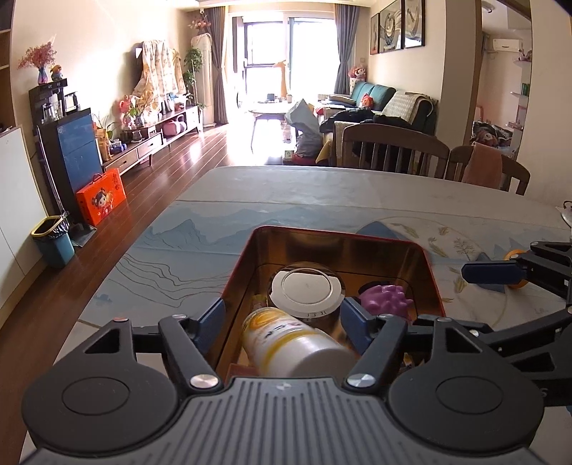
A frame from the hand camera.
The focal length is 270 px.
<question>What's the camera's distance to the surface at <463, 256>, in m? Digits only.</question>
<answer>0.34</answer>
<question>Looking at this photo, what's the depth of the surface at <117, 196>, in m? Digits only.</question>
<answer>2.01</answer>
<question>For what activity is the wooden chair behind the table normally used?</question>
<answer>Sitting</answer>
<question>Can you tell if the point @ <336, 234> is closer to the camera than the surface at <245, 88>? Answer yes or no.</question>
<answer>Yes.</answer>
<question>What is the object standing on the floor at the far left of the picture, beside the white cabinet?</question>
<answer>A small waste bin</answer>
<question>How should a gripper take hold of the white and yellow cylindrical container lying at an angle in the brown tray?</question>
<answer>Gently, around its sides</answer>
